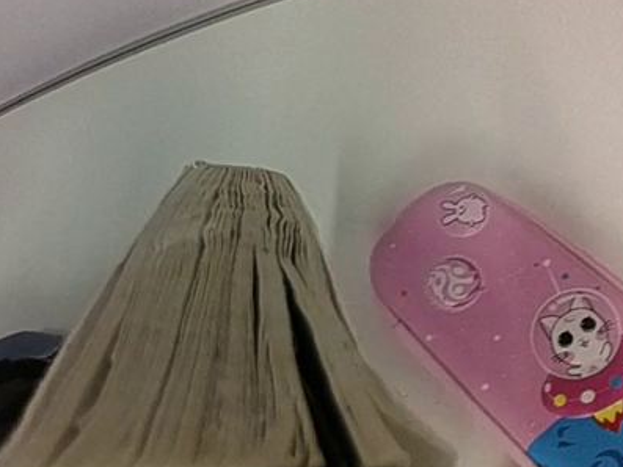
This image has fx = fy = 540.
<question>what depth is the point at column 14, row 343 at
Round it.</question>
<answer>approx. 41 centimeters</answer>
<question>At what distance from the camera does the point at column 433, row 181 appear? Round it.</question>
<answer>approx. 36 centimeters</answer>
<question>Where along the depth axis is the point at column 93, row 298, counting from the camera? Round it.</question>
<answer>approx. 45 centimeters</answer>
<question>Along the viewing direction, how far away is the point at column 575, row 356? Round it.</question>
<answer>approx. 24 centimeters</answer>
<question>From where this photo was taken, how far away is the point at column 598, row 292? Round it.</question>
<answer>approx. 25 centimeters</answer>
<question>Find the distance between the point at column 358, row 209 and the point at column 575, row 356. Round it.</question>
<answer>approx. 18 centimeters</answer>
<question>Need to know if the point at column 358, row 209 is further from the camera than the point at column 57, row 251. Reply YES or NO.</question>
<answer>NO</answer>
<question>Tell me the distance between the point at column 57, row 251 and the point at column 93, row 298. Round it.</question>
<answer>approx. 9 centimeters</answer>
